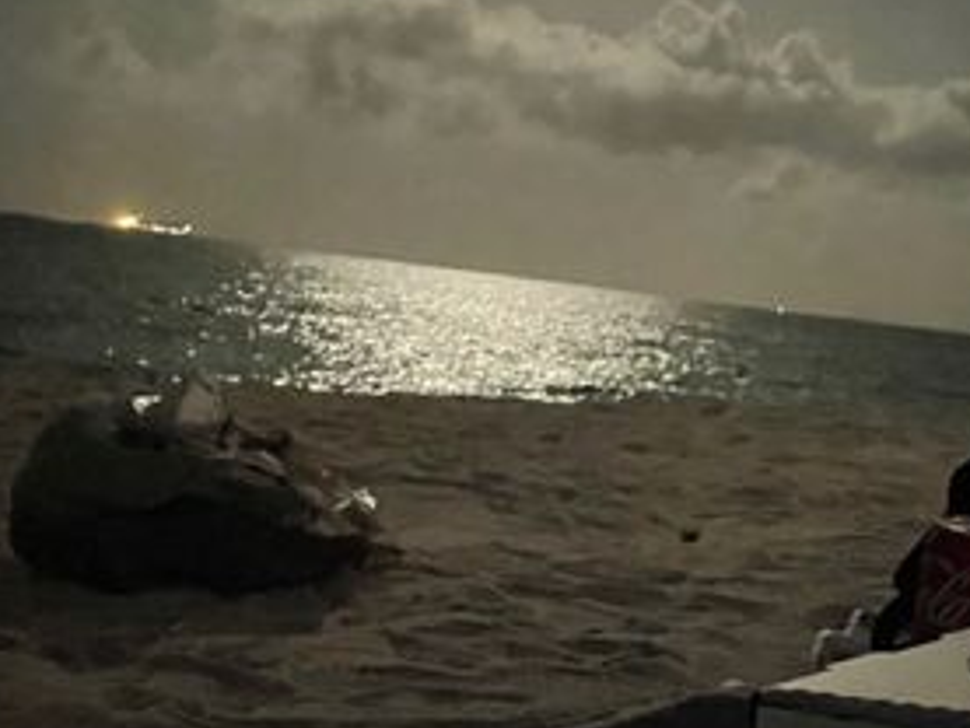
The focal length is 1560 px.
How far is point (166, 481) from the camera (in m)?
1.471
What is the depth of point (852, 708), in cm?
69.2
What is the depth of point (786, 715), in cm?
70.1
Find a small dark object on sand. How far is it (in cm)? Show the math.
Pixel: (180, 502)
Edges: (15, 484), (376, 526)
Size in pixels = √((376 - 15)² + (526 - 484)²) = 363 px
True size ≈ 34.2 cm
Depth = focal length · true size / size in pixels = 1560 · 34.2 / 363 = 147.0 cm
